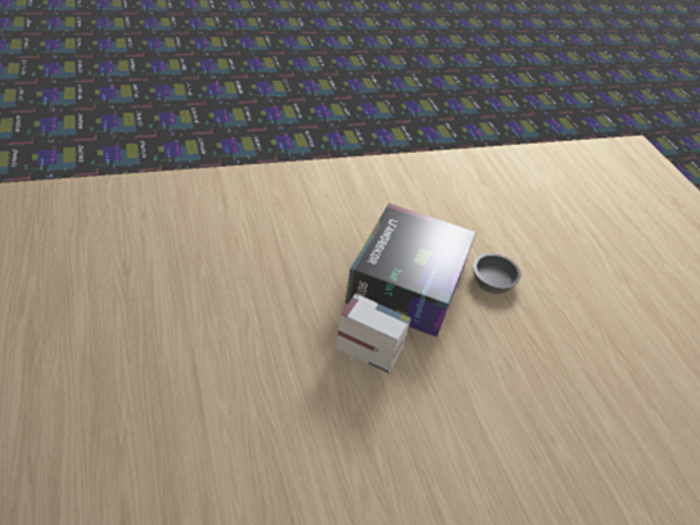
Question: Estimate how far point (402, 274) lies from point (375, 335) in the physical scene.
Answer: 8.5 cm

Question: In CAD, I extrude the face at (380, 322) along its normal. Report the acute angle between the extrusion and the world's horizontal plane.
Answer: 89°

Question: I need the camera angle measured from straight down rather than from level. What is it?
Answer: 46°

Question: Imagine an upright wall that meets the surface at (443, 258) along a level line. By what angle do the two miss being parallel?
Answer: 90°

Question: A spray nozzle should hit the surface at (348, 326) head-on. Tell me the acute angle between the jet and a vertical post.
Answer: 89°

